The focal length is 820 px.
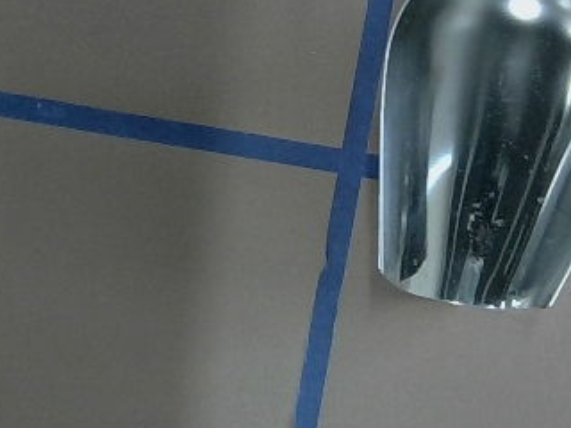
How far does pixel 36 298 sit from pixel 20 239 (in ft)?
0.081

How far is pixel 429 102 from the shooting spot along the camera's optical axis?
11.86 inches

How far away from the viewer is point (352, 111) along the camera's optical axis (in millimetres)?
329

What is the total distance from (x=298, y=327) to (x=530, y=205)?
10.6 cm

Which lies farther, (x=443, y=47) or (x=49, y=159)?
(x=49, y=159)

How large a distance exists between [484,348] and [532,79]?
11.6 cm

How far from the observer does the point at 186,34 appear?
0.328m

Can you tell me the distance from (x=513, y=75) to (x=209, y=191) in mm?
128

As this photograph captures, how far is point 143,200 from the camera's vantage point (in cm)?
33.8

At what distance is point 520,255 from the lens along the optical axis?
1.019 ft

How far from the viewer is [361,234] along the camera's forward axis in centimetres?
33.6

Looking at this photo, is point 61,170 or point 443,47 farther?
point 61,170

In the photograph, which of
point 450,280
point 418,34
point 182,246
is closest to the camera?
point 418,34

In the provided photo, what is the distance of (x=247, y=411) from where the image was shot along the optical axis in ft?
1.144

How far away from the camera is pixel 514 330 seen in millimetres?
339

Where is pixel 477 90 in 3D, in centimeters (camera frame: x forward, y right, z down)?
(29.6, 7.0, -4.5)

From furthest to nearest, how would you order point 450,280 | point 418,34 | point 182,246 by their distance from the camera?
1. point 182,246
2. point 450,280
3. point 418,34

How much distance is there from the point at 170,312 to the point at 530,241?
0.146m

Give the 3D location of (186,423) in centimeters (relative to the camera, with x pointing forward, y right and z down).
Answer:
(35.1, -4.0, 8.5)

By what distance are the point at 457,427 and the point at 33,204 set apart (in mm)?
195

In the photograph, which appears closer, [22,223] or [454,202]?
[454,202]

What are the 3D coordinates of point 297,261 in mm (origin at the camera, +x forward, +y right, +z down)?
(339, 5, 19)

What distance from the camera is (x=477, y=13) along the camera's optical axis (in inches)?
11.30
